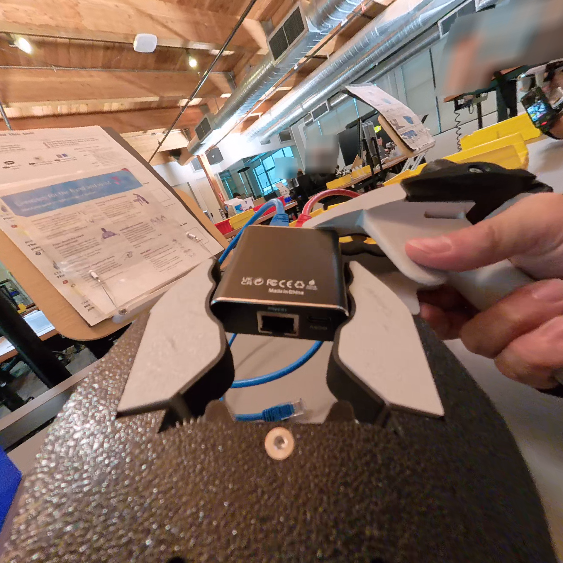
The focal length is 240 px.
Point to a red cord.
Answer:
(304, 218)

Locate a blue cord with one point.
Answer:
(279,212)

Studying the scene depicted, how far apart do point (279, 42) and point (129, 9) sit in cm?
180.8

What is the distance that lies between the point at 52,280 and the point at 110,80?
490.2 centimetres

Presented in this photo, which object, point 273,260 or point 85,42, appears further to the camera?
point 85,42

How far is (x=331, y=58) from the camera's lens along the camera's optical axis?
493.6cm

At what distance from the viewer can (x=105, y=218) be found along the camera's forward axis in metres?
0.45

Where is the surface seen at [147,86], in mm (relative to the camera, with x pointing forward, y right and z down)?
(3859, -2187, -3178)

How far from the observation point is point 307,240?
0.379ft

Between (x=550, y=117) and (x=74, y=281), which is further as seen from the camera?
(x=550, y=117)

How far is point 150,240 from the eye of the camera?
1.544ft

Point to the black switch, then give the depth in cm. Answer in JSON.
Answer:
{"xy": [283, 262], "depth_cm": 10.4}

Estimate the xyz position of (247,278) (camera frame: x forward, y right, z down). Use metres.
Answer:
(0.098, -0.014, -0.001)

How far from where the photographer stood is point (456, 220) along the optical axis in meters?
0.13

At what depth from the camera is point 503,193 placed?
126 mm

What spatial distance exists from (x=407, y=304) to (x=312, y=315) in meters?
0.08

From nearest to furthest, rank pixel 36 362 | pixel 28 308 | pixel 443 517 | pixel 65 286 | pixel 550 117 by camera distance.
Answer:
pixel 443 517
pixel 65 286
pixel 36 362
pixel 550 117
pixel 28 308

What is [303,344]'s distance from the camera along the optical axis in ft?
1.00

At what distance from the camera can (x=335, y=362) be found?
0.07m

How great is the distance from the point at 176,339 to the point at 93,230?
0.48m
